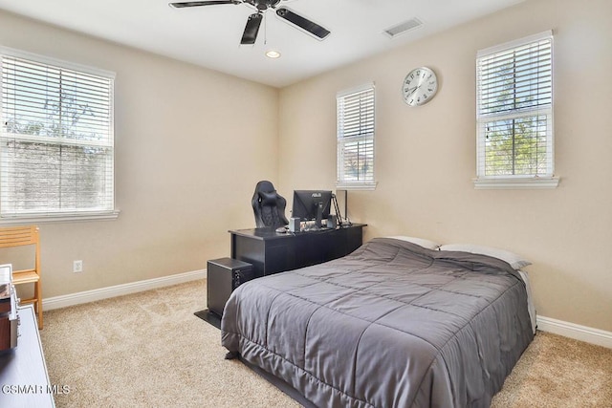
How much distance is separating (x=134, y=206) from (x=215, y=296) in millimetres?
1568

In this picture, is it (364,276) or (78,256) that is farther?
(78,256)

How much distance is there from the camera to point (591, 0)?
8.38 ft

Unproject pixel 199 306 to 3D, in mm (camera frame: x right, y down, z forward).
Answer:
(-1094, 1050, 3352)

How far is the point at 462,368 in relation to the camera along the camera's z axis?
150 centimetres

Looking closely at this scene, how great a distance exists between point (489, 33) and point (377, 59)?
1.22m

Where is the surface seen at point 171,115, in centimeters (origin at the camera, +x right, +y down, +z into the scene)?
(-165, -109, 402)

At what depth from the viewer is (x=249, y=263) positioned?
10.2ft

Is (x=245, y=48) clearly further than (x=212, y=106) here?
No

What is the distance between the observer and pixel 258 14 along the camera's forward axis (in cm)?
243

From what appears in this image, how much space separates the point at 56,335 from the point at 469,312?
10.0 feet

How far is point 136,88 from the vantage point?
373 centimetres

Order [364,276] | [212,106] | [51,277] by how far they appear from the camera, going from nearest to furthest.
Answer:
[364,276] < [51,277] < [212,106]

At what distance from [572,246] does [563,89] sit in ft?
4.21

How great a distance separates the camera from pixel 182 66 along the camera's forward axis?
4.10 metres

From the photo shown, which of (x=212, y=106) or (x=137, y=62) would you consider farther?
(x=212, y=106)

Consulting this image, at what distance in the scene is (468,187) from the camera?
3199 millimetres

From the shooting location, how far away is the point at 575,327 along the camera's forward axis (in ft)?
8.68

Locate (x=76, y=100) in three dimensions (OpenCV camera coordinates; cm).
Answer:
(-235, -106, 335)

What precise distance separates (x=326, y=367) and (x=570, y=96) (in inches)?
111

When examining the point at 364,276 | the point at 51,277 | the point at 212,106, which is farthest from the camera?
the point at 212,106

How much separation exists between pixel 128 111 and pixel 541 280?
445 cm

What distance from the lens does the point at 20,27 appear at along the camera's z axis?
10.0 feet
